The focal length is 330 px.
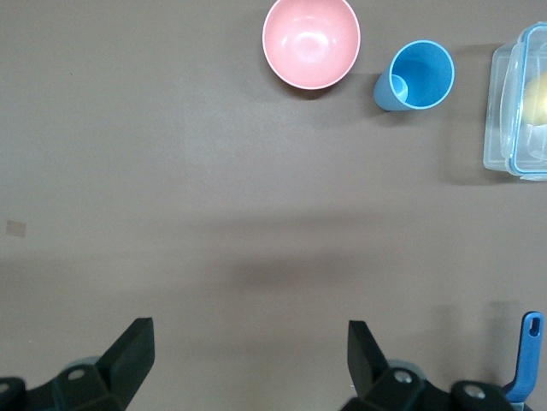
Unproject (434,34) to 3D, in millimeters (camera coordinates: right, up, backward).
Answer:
(246, 267, -508)

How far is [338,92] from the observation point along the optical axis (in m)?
0.52

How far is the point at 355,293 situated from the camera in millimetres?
559

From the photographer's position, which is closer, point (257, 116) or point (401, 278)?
point (257, 116)

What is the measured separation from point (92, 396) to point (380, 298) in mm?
532

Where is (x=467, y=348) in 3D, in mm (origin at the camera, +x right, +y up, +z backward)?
(338, -249, -579)

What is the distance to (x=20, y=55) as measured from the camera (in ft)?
1.62

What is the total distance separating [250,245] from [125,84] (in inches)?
12.49

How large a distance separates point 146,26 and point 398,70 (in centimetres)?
38.7

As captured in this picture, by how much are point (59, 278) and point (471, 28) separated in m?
0.77

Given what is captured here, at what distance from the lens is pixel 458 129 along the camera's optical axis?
1.733ft

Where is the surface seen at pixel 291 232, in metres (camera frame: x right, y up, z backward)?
(0.025, -0.042, -0.542)

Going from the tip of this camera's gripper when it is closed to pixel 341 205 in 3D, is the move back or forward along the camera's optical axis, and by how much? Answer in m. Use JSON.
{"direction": "forward", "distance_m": 0.375}

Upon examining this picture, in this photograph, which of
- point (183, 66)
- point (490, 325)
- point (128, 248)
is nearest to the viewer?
point (183, 66)

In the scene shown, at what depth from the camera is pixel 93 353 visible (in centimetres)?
56.1

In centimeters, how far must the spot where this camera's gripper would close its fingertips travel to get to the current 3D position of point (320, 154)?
39.9

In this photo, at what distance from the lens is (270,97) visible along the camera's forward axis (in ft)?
1.68

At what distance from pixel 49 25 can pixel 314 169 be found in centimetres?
45.5

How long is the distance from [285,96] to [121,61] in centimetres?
25.6

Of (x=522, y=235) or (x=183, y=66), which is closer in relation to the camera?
(x=183, y=66)

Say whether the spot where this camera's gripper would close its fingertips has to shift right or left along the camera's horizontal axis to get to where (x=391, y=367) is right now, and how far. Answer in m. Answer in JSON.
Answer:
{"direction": "right", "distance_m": 0.051}

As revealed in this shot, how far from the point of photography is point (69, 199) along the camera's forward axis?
52.5cm

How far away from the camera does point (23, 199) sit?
523 millimetres

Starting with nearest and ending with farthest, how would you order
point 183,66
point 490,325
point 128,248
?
point 183,66 < point 128,248 < point 490,325

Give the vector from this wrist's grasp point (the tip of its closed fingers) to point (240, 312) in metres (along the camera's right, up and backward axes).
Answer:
(-0.048, -0.119, -0.394)

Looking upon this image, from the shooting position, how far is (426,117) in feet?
1.72

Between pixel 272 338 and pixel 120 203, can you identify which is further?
pixel 272 338
